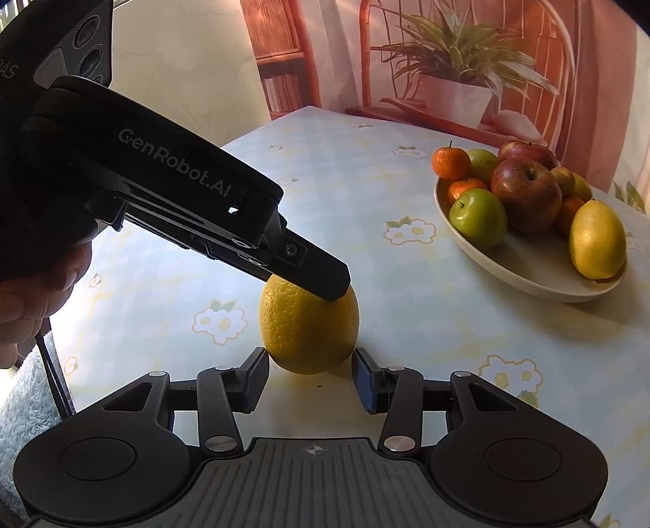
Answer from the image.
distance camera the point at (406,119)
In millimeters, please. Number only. 539
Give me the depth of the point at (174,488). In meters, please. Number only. 0.041
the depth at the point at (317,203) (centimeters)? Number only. 30.0
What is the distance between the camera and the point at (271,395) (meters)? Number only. 0.172
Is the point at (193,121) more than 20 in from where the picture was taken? yes
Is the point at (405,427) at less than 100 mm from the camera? yes
